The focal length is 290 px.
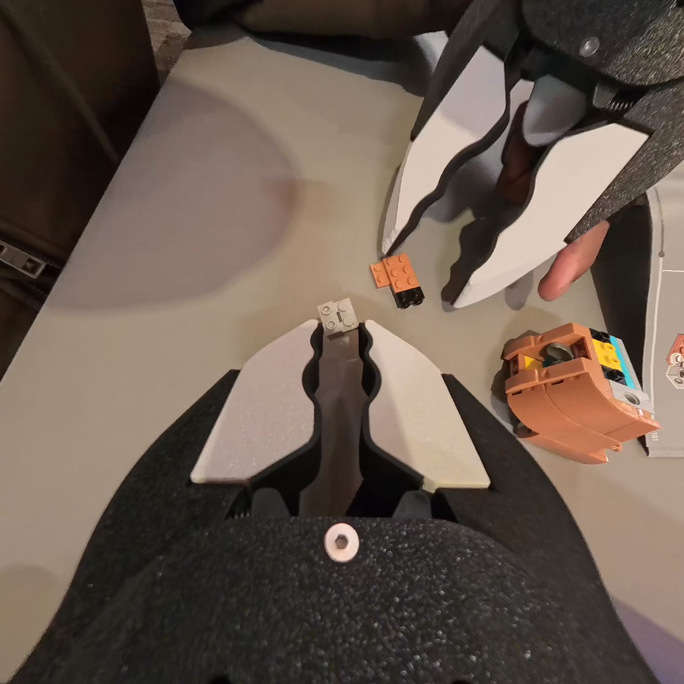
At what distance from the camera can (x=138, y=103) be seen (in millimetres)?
215

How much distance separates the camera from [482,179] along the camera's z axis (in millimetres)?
208

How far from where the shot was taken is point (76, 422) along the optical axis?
5.99 inches

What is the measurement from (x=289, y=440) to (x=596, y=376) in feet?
0.43

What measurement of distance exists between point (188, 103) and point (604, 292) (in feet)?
1.07

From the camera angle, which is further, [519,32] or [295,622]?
[519,32]

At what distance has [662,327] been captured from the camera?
15.4 cm

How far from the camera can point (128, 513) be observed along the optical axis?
0.186 feet

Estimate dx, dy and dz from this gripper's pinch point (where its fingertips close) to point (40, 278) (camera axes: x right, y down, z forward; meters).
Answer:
(-0.178, -0.029, 0.025)

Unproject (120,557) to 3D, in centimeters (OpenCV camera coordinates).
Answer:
(-3.9, 3.8, 5.1)

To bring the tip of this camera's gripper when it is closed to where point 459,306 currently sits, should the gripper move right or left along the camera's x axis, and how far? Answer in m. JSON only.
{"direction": "right", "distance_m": 0.066}

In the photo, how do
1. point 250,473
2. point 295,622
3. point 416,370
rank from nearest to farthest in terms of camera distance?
point 295,622
point 250,473
point 416,370

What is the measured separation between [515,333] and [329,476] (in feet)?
0.45

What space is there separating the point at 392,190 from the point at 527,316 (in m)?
0.12

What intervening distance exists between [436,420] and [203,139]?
254mm

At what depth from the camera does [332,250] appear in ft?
0.62

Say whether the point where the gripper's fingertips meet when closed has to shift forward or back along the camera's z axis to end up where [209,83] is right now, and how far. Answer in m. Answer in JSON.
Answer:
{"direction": "forward", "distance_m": 0.086}

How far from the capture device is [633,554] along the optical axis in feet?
0.46

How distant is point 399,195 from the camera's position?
0.15 m

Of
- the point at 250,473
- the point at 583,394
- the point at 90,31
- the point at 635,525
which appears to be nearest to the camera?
the point at 250,473

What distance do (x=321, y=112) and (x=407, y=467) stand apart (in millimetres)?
264

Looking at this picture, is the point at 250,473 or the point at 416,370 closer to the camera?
the point at 250,473

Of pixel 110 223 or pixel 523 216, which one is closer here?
pixel 523 216

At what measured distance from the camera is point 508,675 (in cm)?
3.8

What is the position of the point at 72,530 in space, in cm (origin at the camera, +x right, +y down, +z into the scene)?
(-12.9, 9.1, 13.8)

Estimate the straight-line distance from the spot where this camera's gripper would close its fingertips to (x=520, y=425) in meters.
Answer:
0.11

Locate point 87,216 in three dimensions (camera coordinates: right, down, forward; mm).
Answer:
(-170, -84, 191)
